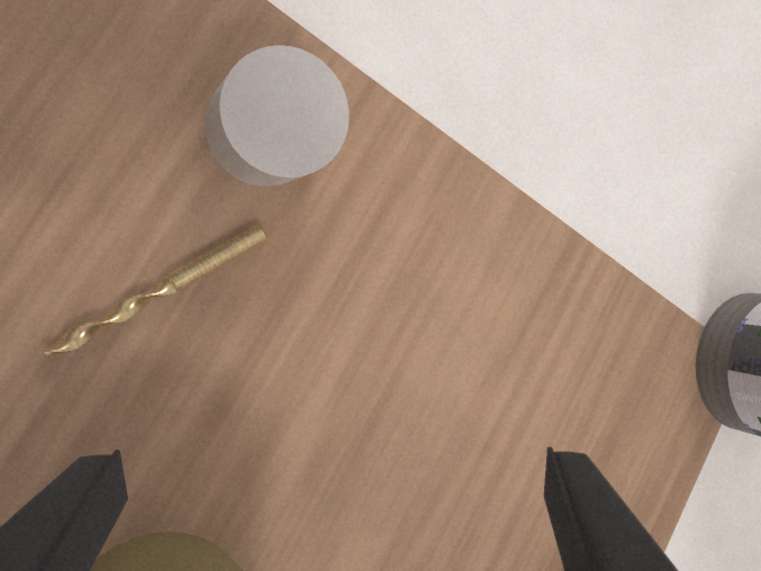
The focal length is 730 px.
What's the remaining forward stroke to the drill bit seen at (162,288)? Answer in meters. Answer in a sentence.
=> Looking down the gripper's axis, the fingertips are behind the drill bit seen at (162,288) by 0.089 m.
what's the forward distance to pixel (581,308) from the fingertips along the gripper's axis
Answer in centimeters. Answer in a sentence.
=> In the gripper's forward direction, the gap from the tips to pixel (581,308) measures 13.8 cm.
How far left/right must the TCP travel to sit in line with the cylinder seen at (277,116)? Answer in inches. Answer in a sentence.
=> To line the gripper up with the cylinder seen at (277,116), it needs to move 0.8 in to the left.
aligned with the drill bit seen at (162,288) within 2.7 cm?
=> no
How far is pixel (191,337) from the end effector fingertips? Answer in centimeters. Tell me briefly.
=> Pixel (191,337) lies roughly 10.5 cm from the fingertips.
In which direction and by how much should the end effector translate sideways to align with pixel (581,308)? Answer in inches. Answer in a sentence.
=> The sideways correction needed to align the end effector with pixel (581,308) is 2.8 in to the right.
